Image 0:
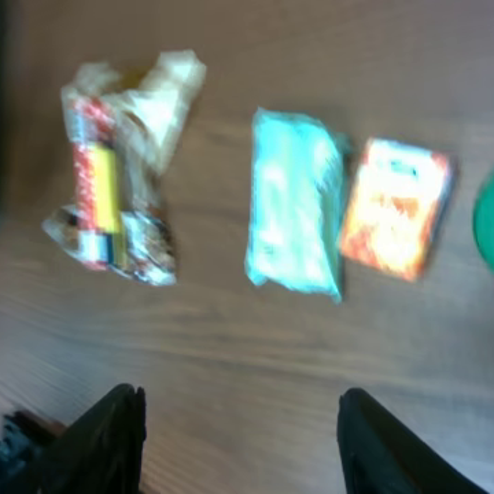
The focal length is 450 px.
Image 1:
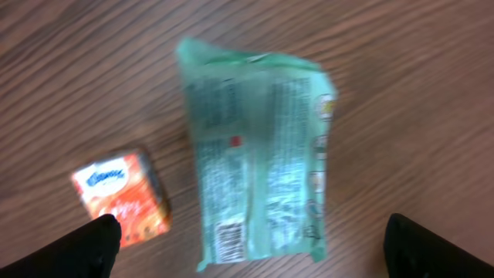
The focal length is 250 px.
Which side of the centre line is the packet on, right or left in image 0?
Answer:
right
